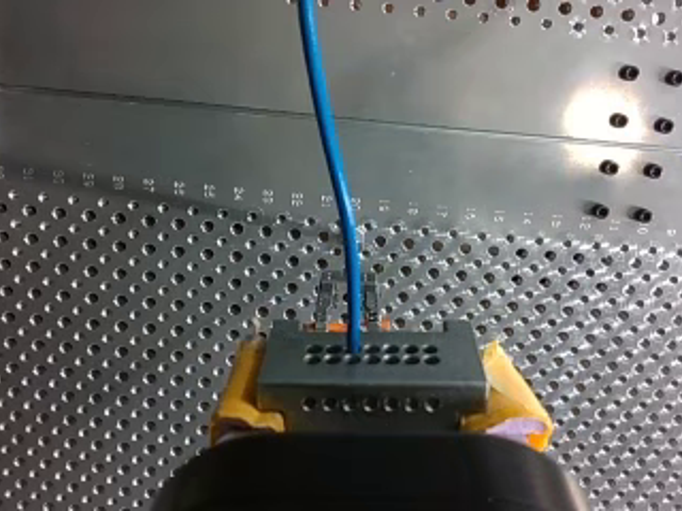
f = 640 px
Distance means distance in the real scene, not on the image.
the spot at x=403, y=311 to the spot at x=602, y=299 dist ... 5.6 inches
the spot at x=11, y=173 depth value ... 17.3 inches
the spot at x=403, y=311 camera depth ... 18.1 inches
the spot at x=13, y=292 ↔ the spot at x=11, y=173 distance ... 3.3 inches
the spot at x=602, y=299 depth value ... 17.9 inches
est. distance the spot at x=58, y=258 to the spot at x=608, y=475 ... 17.4 inches
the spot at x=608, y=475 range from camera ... 19.5 inches
